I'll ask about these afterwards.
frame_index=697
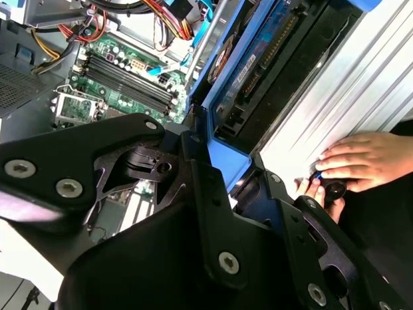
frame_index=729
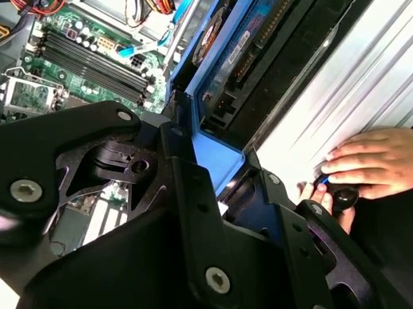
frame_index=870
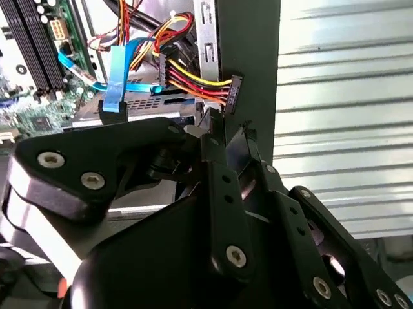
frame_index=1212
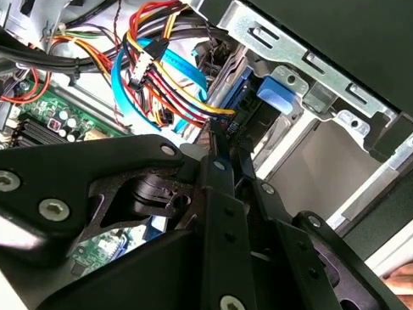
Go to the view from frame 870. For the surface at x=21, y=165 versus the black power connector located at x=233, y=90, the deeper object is the black power connector located at x=233, y=90.
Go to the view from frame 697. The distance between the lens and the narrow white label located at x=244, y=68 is 12.9 cm.
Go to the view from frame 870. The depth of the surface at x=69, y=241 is 6.3 cm.
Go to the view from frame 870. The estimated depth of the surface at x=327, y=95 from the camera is 35.2 cm.
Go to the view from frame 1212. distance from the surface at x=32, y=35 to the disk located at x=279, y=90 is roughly 19.4 cm
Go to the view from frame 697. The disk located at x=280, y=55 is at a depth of 11.8 cm.
